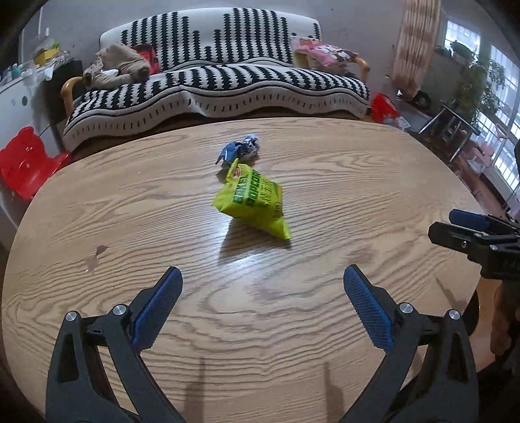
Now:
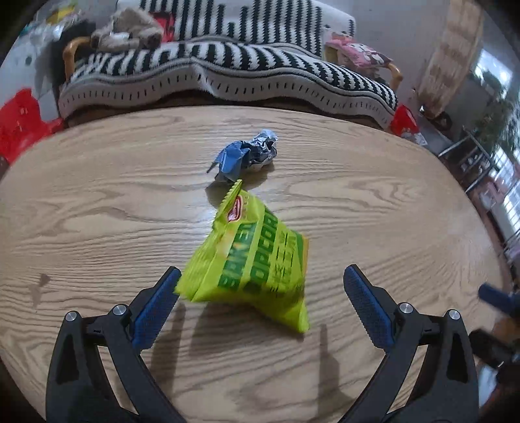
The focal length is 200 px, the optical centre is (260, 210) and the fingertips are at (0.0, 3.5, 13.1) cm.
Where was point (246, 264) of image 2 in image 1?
[245, 191]
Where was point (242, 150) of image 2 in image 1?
[236, 146]
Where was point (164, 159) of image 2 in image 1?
[180, 163]
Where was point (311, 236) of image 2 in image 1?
[288, 191]
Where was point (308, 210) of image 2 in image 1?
[285, 178]
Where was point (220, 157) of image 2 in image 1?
[223, 152]
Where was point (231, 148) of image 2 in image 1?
[229, 146]
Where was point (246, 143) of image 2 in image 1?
[238, 142]
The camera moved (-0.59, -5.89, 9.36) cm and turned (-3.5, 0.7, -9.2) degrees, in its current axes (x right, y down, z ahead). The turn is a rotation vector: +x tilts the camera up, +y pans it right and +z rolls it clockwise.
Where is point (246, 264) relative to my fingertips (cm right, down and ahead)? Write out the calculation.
In image 1: (245, 191)
Lens distortion: small
With the camera's turn undone = (245, 191) rotated by (3.5, -0.7, 9.2) degrees = (247, 176)
Disparity in y = 176 - 264 = -88 px
Pixels from centre = 176 - 210 = -34 px
Depth = (focal length · move down - pixels from centre · move ahead) / disparity = (200 · (-5.89) - (-34) · 9.36) / (-88) = (-1178 - (-318.24)) / (-88) = -859.76 / (-88) = 9.8 cm
Right of the camera = (x - centre x) · depth / focal length = (246 - 260) · 9.8 / 200 = -0.7 cm
Down from the camera = (y - centre y) · depth / focal length = (264 - 210) · 9.8 / 200 = 2.6 cm
From the fingertips = (right, down, depth) - fingertips = (-0.7, 2.6, 9.8) - (0.0, 3.5, 13.1) = (-0.7, -0.9, -3.3) cm
If I closed now, would that point be between the fingertips? maybe
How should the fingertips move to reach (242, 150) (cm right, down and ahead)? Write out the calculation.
In image 1: (236, 146)
Lens distortion: too large to triangulate
Depth ≈ 17.2 cm
Right of the camera ≈ -1.6 cm
Down from the camera ≈ -5.4 cm
From the fingertips = (right, down, depth) - fingertips = (-1.6, -5.4, 17.2) - (0.0, 3.5, 13.1) = (-1.6, -8.9, 4.1) cm
If I closed now, would that point be between the fingertips? no
